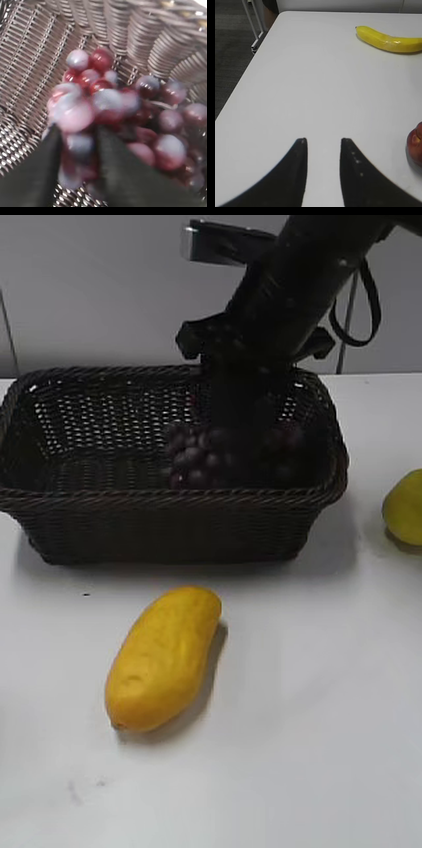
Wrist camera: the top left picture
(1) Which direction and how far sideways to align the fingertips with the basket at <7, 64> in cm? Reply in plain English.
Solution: Centering the tool tip on the basket at <7, 64> calls for a sideways translation of 9.2 centimeters to the left.
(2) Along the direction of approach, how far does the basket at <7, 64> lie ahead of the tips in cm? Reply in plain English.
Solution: The basket at <7, 64> lies ahead of the gripper tips, along the gripper axis, by 17.5 centimeters.
